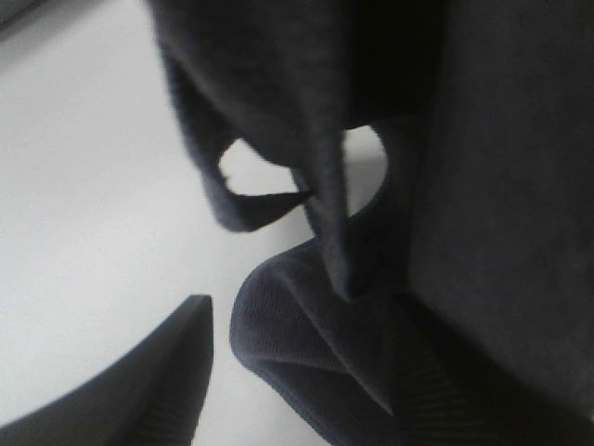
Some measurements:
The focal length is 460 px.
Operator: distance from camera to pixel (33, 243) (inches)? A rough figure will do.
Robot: It's roughly 8 in from the lens.
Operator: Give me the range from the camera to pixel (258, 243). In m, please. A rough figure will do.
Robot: I'd say 0.20 m.
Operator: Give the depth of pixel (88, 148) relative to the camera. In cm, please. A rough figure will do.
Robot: Pixel (88, 148) sits about 22 cm away.
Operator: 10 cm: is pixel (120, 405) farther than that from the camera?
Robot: No
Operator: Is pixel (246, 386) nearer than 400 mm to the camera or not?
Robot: Yes
